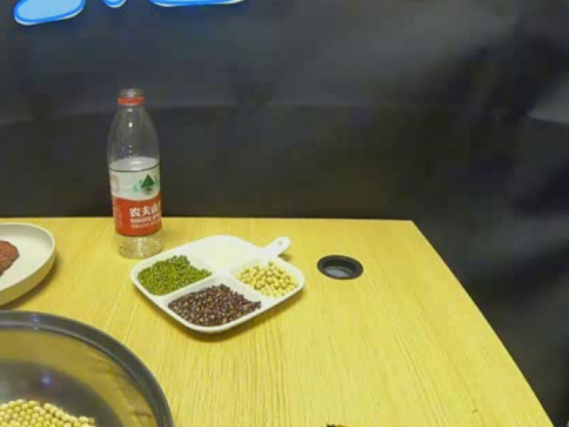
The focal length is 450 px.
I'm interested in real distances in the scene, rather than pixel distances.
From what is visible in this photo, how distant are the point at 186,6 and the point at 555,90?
1.705 ft

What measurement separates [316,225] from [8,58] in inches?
20.44

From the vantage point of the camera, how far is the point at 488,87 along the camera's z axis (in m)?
0.547

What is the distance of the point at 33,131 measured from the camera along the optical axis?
55.4 centimetres

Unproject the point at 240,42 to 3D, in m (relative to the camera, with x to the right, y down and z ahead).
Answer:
(-0.048, -0.254, 0.535)

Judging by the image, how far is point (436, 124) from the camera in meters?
0.575

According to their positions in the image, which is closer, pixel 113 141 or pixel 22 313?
pixel 22 313

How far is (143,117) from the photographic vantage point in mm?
473

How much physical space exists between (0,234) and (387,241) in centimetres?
52.4

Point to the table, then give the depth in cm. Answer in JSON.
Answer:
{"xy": [425, 372], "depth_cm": 34.1}

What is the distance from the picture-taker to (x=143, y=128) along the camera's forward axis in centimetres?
47.4

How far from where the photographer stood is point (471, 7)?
1.679 feet

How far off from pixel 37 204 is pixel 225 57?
37.2 centimetres

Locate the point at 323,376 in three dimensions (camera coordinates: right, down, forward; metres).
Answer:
(0.035, 0.148, 0.335)

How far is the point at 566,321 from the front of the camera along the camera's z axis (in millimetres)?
614

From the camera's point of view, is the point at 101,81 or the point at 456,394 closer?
the point at 456,394

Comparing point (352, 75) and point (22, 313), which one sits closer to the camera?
point (22, 313)

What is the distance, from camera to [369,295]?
17.82 inches
